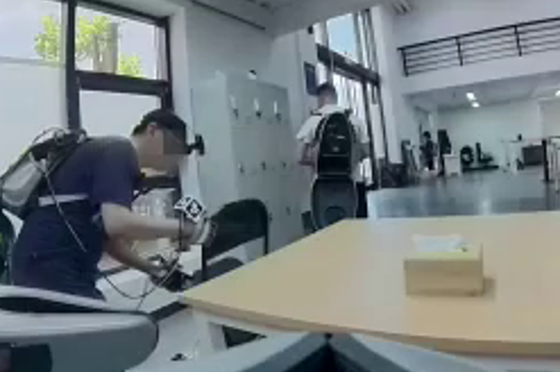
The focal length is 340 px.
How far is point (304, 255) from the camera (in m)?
1.096
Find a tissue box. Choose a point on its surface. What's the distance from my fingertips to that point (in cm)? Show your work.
Where the fingertips would meet: at (313, 325), depth ≈ 10.7 cm
Tissue box: at (436, 264), depth ≈ 66.2 cm
Ahead = object depth - fingertip depth = 66.2 - 10.7 = 55.5 cm
Right of the fingertips ≈ 21.3 cm
Down from the fingertips ≈ 14.8 cm
Distance = √(ahead² + right² + down²) = √(55.5² + 21.3² + 14.8²) = 61.3 cm
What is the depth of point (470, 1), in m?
4.778
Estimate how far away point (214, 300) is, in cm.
76.5
